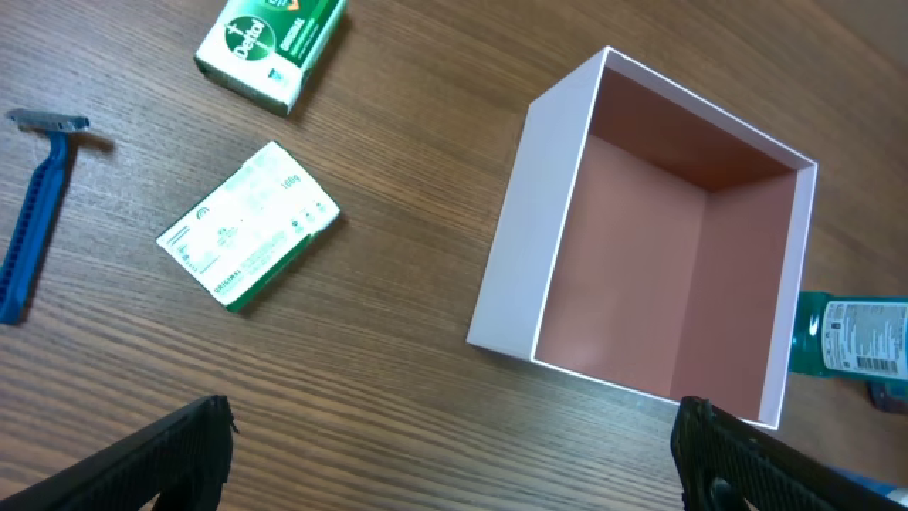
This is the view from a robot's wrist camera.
Q1. If I add a logo on one half, which half keeps it off the bottle at (849, 327), left or right?
A1. left

Q2. Which side should I shove the bottle at (849, 327) from, right or left, so it slides out of the frame across the more distant side edge?
A2. right

